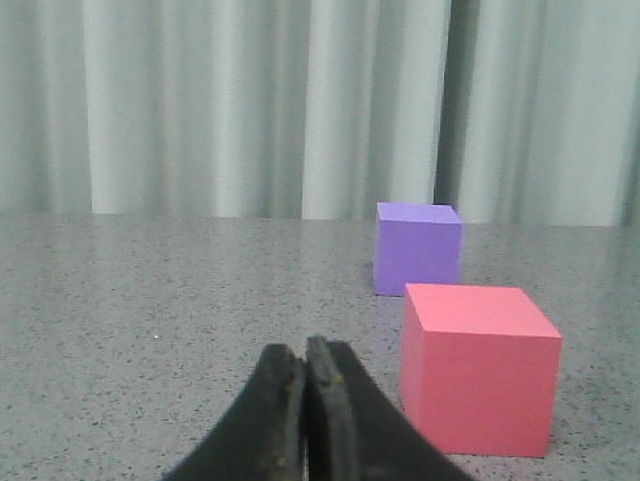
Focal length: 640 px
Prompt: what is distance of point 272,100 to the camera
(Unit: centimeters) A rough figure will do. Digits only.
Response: 71

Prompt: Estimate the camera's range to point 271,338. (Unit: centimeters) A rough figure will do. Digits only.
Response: 41

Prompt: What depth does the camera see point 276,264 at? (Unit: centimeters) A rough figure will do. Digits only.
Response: 56

